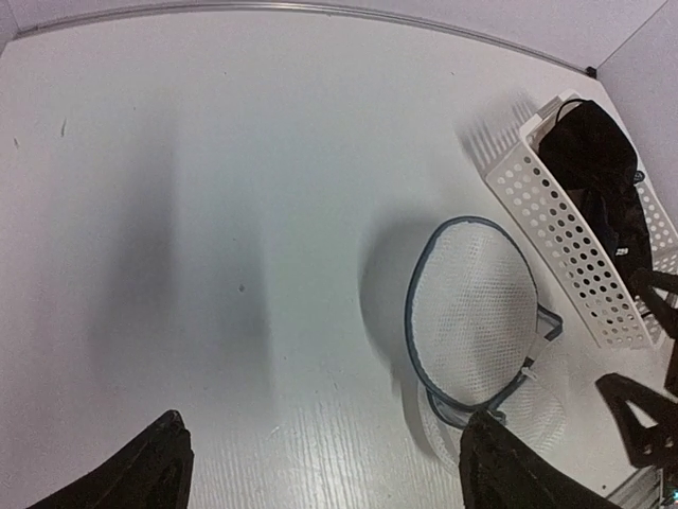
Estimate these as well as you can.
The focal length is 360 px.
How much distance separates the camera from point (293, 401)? Roughly 26.5 centimetres
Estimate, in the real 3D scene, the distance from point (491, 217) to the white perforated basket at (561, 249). Roughly 8.9 centimetres
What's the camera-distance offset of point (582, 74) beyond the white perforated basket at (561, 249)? Roughly 27.3 centimetres
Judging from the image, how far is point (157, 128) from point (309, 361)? Roughly 26.1 centimetres
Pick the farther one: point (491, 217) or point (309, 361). Point (491, 217)
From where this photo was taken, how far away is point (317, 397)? Roughly 27.0 centimetres
